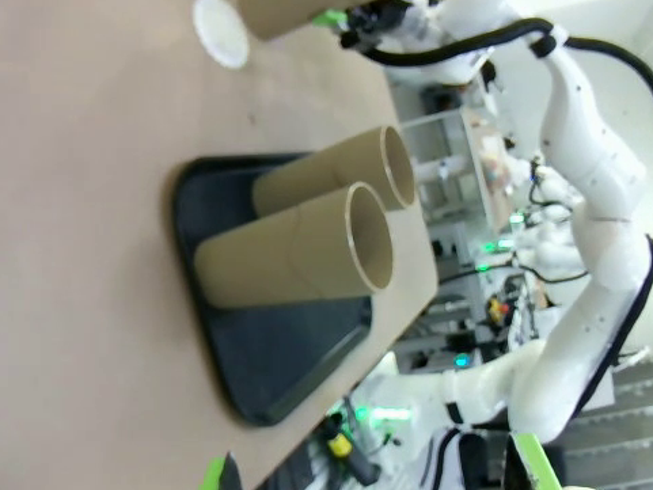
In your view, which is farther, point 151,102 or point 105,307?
point 151,102

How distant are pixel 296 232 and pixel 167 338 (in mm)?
138

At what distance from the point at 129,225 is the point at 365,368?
41.3cm

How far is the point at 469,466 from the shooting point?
8.485 feet

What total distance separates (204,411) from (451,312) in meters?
2.503

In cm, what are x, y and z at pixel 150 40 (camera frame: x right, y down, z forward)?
(-16.7, -19.6, 42.2)

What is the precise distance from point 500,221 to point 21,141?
6.998 feet

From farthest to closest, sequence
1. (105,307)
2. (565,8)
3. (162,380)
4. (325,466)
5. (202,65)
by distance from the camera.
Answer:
(565,8)
(325,466)
(202,65)
(162,380)
(105,307)

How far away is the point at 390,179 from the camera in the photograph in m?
0.443

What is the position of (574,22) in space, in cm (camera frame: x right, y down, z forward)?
(219.0, -201.6, 370.9)

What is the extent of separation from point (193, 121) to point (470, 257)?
6.902ft

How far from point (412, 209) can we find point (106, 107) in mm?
737

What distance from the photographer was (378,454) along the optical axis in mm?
891

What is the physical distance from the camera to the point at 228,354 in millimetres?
438

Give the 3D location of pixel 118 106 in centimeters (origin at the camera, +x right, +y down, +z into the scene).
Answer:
(-17.3, -11.8, 37.9)

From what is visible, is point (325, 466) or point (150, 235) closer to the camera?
point (150, 235)

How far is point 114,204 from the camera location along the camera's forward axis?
360mm

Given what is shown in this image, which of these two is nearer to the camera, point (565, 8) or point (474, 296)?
point (474, 296)

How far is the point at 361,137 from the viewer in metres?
0.459

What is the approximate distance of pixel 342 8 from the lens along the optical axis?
0.484m

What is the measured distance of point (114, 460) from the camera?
30.7cm

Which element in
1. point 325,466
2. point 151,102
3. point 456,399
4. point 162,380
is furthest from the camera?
point 456,399

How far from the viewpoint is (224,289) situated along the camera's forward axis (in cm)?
40.6
